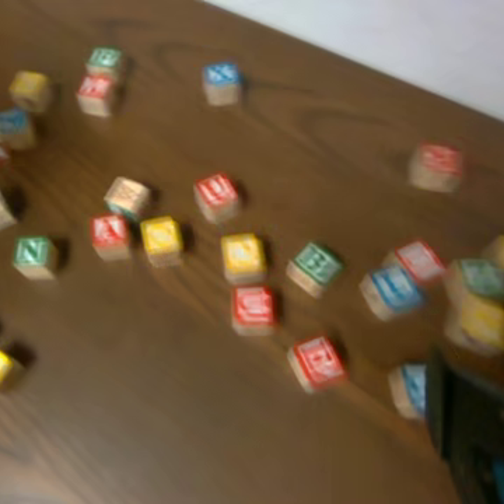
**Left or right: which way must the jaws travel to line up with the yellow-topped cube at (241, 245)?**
Right

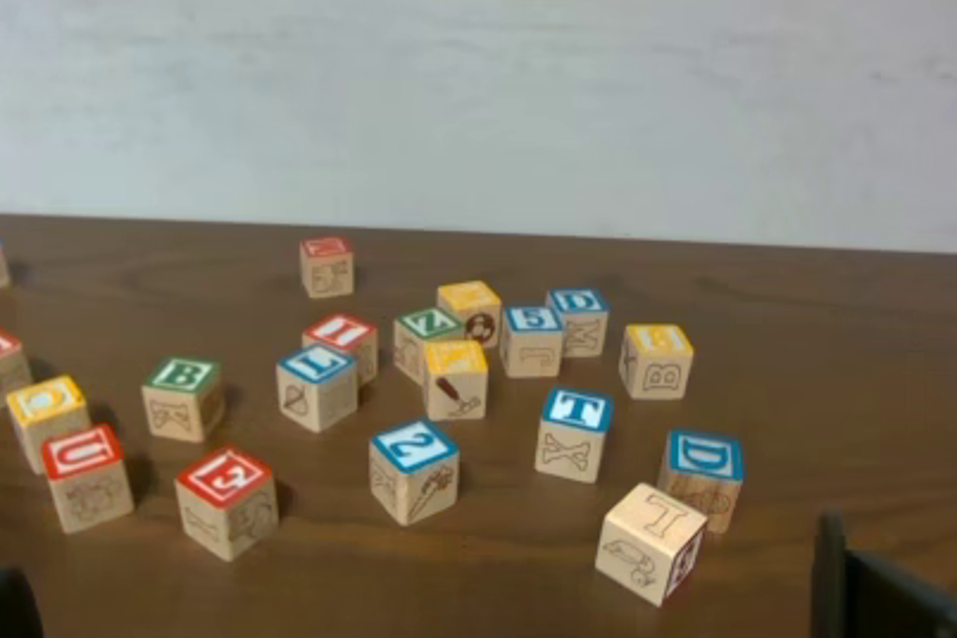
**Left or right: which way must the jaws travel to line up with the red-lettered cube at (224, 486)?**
Left

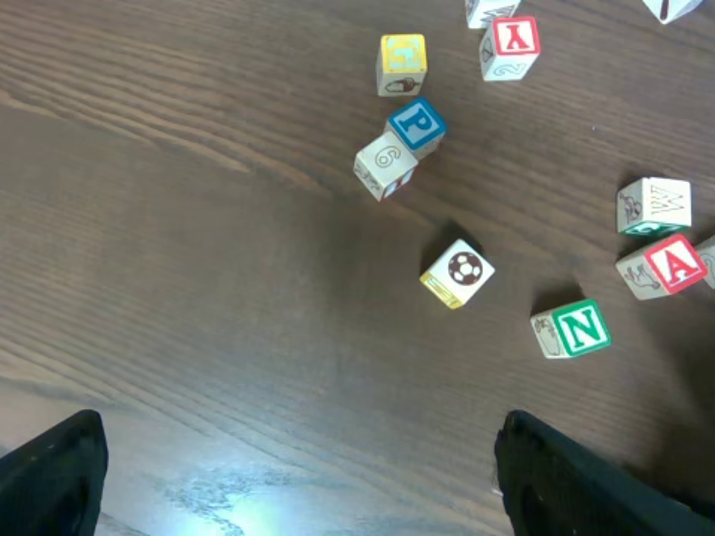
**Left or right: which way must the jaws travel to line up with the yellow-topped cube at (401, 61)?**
Right

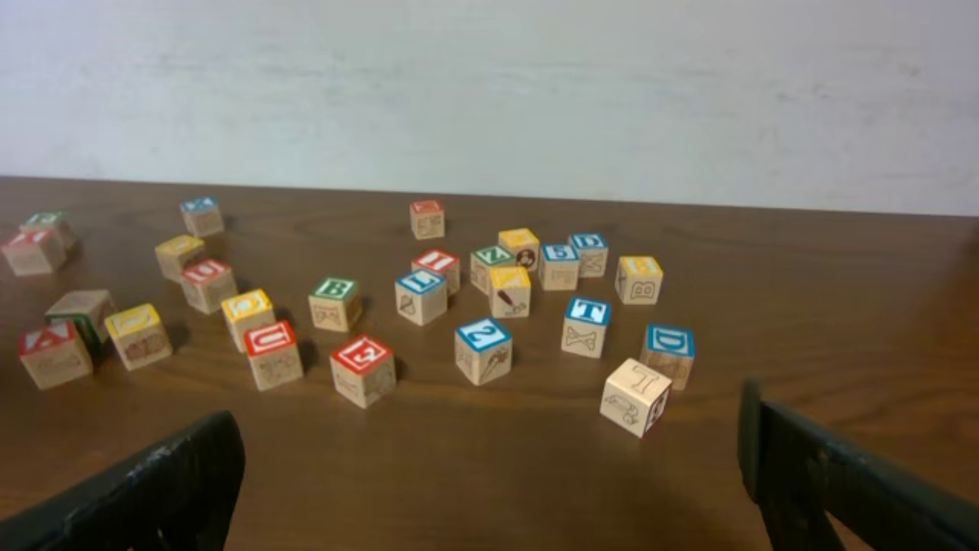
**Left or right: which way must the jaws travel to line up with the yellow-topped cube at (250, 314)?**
Left

